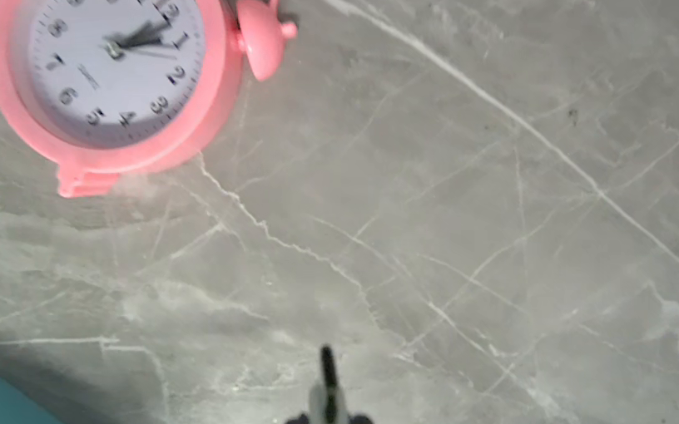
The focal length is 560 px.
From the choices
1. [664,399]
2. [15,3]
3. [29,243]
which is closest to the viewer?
[15,3]

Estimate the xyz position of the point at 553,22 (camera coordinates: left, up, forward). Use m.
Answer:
(-0.104, 0.088, 0.270)

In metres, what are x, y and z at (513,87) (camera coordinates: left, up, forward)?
(-0.084, 0.058, 0.271)

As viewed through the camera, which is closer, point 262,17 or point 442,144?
point 262,17

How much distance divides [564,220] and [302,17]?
15.6cm

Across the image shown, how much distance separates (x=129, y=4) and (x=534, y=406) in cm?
25.2

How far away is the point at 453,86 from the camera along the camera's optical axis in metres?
0.270

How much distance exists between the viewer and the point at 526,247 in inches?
10.94

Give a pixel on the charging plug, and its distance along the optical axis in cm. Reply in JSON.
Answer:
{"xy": [326, 396], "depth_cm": 9.9}

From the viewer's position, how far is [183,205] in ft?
0.877

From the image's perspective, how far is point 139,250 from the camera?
0.880ft

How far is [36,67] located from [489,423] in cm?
25.4

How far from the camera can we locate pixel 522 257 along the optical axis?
10.95 inches

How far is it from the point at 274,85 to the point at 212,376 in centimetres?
13.3

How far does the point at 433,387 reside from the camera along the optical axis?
28.1cm

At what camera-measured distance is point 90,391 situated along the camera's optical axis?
27.2cm

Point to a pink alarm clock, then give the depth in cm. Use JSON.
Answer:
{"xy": [116, 46], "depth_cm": 22.6}

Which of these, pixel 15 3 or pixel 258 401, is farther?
pixel 258 401

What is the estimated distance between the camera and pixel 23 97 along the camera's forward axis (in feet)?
0.724
